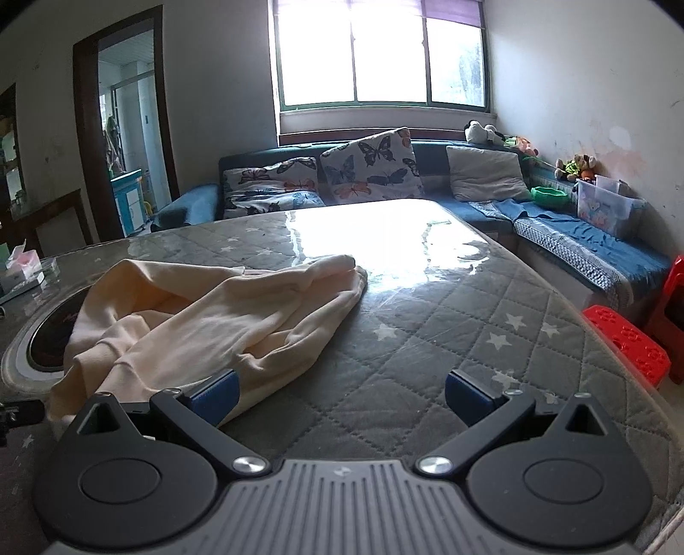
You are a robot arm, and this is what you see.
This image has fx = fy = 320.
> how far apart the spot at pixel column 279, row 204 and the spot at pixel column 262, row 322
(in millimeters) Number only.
1581
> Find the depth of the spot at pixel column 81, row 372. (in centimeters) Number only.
16.7
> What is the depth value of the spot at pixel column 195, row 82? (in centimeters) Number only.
165.9
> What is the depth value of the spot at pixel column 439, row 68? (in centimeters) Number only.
236.5
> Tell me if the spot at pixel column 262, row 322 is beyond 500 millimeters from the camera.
no
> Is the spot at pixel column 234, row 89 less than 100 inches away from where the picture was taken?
yes
